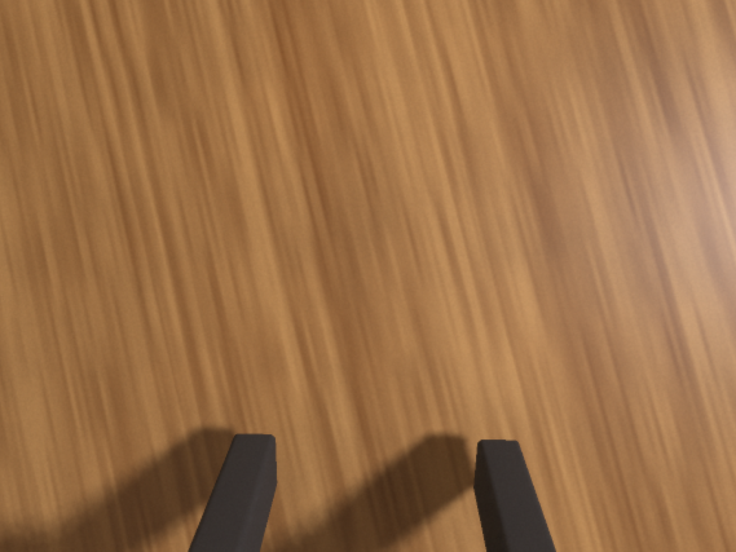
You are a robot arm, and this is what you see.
hand lined up w/ pixel (311, 405) to within 0.05 m? (yes/no) yes
Is the robot's tool lined up with pixel (326, 97), allowing 0.05 m of error? (yes/no) no
Depth of pixel (311, 405) from the viewer? 0.175 m
